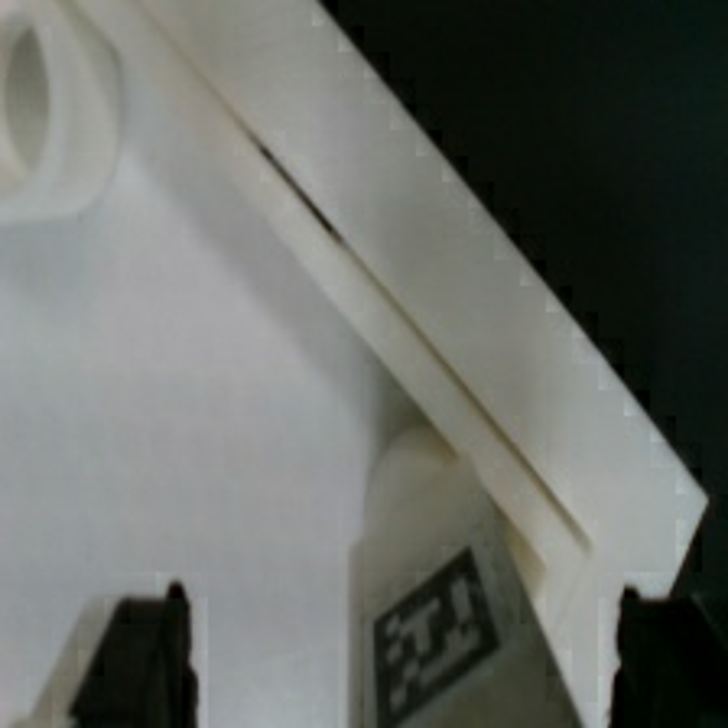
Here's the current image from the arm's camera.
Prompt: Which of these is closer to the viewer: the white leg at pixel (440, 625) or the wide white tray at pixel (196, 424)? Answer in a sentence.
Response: Between the wide white tray at pixel (196, 424) and the white leg at pixel (440, 625), the nearer to the camera turns out to be the white leg.

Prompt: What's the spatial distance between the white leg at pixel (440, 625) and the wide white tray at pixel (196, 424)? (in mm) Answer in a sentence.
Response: The segment joining the white leg at pixel (440, 625) and the wide white tray at pixel (196, 424) has a length of 81 millimetres.

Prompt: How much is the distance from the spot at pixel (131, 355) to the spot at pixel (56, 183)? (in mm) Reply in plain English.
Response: Straight-line distance, the spot at pixel (131, 355) to the spot at pixel (56, 183): 32 millimetres.

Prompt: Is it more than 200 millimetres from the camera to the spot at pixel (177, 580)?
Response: no

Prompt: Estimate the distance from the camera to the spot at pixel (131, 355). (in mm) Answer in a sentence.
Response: Along the camera's viewing axis, the spot at pixel (131, 355) is 136 millimetres out.

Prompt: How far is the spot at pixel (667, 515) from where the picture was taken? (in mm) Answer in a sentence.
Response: The image puts the spot at pixel (667, 515) at a depth of 118 millimetres.

